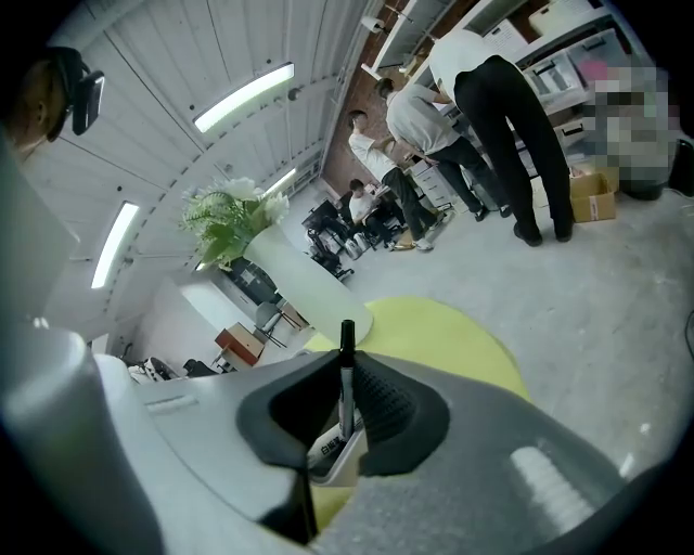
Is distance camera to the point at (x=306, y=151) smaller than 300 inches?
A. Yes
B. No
A

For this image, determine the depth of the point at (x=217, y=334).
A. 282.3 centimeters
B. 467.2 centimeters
A

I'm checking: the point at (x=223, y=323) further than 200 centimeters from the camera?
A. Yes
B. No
A

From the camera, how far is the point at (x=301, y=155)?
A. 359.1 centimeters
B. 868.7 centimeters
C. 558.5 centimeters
A

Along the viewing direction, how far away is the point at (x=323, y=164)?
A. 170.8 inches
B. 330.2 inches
A

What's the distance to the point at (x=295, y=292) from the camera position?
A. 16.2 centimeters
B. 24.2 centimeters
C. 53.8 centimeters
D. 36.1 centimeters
B

